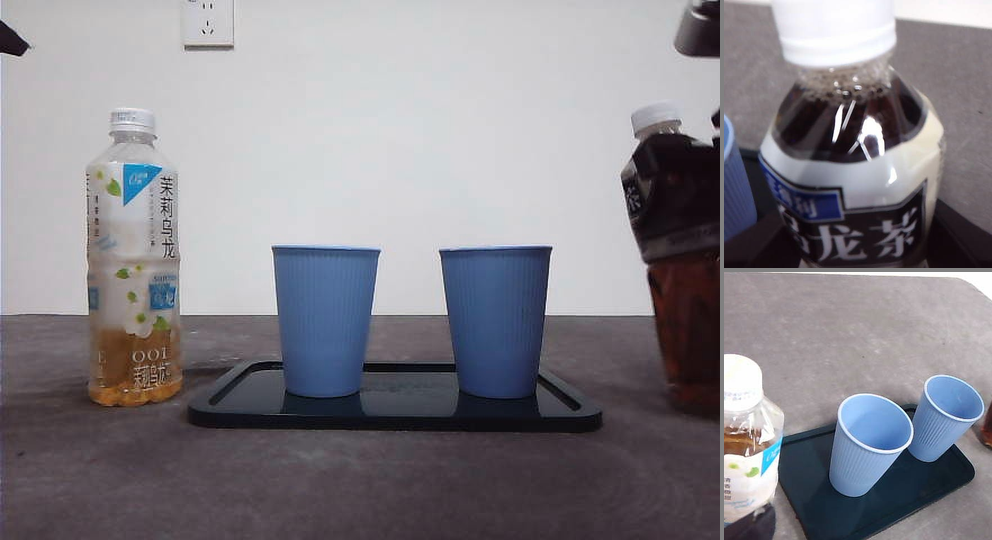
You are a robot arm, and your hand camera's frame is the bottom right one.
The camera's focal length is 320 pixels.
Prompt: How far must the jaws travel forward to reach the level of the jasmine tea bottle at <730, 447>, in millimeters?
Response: 74mm

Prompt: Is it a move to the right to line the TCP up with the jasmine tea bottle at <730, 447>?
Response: No

